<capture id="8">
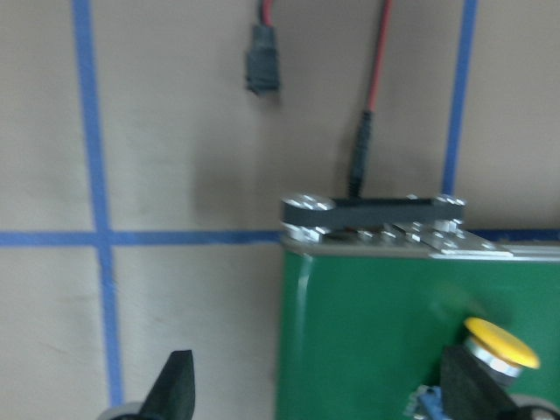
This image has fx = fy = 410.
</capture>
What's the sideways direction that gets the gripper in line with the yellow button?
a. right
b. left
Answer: a
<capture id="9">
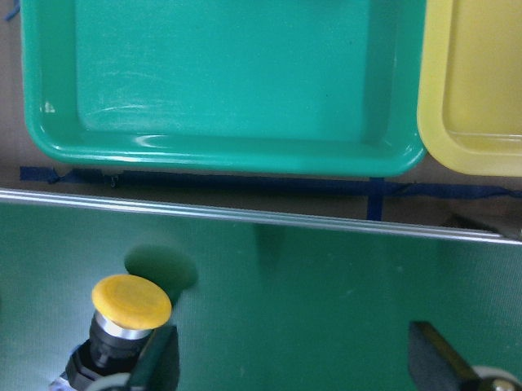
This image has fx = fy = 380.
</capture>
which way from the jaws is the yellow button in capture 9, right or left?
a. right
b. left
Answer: b
